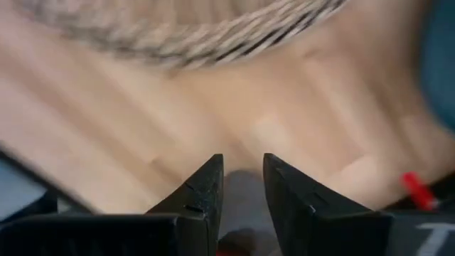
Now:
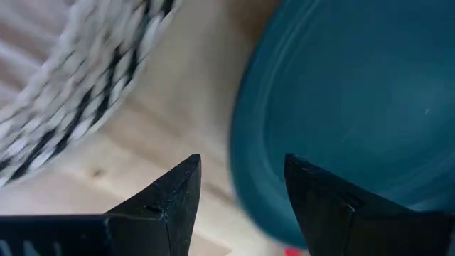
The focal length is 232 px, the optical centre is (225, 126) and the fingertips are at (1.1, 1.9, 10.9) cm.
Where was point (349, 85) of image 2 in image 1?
out of view
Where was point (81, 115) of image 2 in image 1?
[327, 3]
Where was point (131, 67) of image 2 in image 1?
out of view
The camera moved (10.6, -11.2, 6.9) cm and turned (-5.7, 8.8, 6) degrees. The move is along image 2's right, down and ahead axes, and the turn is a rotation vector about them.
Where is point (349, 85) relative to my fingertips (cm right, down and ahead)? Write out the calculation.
In image 1: out of view, so can't triangulate
Depth ≈ 12.0 cm
Right of the camera = (x − centre x) × depth ÷ focal length = (349 − 225) × 12.0 ÷ 232 = 6.4 cm
Down from the camera = (y − centre y) × depth ÷ focal length = (85 − 126) × 12.0 ÷ 232 = -2.1 cm
From the fingertips = (right, down, depth) − fingertips = (6.4, -2.1, 12.0) − (1.1, 1.9, 10.9) = (5.3, -4.0, 1.1) cm
Between the fingers? no
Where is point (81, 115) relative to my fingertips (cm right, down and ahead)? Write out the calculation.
In image 1: (327, 3)
Lens distortion: small
Corrected for the turn = (327, 3) rotated by (5.7, -8.8, -6) degrees = (277, -29)
Parallax in x = 277 − 81 = 196 px
Pixels from centre = 277 − 225 = 52 px
Depth = (focal length × move right − pixels from centre × move ahead) ÷ parallax = (232 × 10.6 − 52 × 6.9) ÷ 196 = (2459.2 − 358.8) ÷ 196 = 2100.4 ÷ 196 = 10.7 cm
Right of the camera = (x − centre x) × depth ÷ focal length = (81 − 225) × 10.7 ÷ 232 = -6.6 cm
Down from the camera = (y − centre y) × depth ÷ focal length = (115 − 126) × 10.7 ÷ 232 = -0.5 cm
From the fingertips = (right, down, depth) − fingertips = (-6.6, -0.5, 10.7) − (1.1, 1.9, 10.9) = (-7.7, -2.4, -0.2) cm
Between the fingers? no
